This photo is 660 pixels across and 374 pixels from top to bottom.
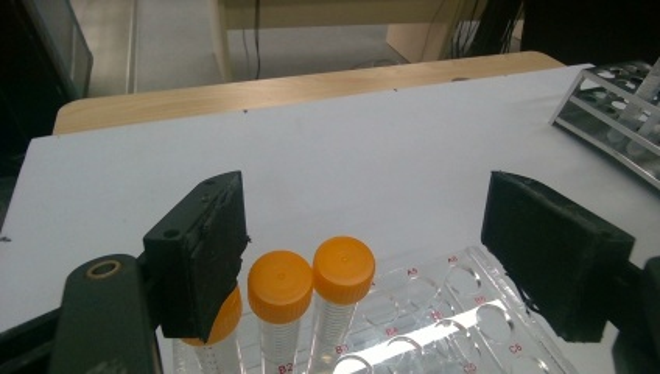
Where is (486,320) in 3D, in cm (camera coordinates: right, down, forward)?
(7.4, 6.3, 15.8)

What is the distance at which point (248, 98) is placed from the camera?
43.9 cm

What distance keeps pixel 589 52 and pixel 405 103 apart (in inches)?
42.27

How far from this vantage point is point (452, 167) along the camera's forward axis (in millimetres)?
347

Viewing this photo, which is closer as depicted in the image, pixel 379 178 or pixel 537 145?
pixel 379 178

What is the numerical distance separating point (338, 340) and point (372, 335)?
0.65 inches

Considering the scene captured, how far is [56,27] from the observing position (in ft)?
4.066

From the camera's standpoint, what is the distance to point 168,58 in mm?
1900

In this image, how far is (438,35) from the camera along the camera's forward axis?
1703 mm

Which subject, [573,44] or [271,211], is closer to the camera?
[271,211]

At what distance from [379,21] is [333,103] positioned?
1353mm

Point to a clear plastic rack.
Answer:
[473,312]

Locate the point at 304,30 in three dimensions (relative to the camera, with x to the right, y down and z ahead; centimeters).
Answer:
(-17.3, -106.9, 230.0)

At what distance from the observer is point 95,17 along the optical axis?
2.220m

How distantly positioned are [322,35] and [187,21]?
3.084 ft

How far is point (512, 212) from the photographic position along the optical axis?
9.3 centimetres

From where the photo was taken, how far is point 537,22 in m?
1.282

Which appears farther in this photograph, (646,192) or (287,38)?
(287,38)
